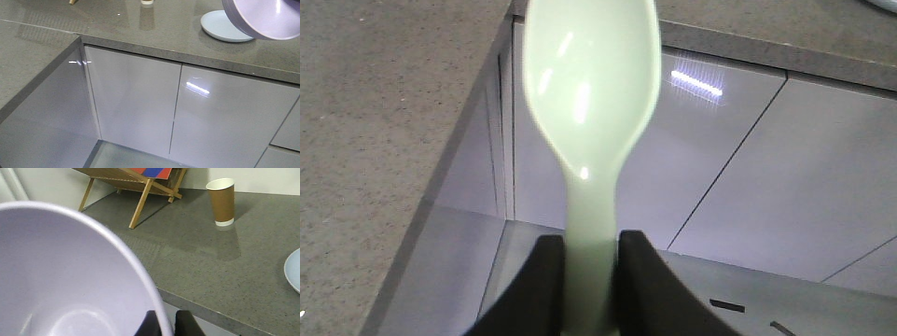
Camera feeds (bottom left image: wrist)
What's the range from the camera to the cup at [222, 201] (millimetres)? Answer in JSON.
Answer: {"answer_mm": 837}
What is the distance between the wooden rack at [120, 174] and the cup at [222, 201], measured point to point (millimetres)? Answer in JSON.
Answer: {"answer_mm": 422}
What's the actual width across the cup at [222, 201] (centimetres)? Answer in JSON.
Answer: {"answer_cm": 7.2}
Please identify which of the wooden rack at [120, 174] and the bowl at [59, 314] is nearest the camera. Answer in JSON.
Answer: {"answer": "bowl"}
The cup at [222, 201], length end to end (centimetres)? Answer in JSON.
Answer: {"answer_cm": 15.3}
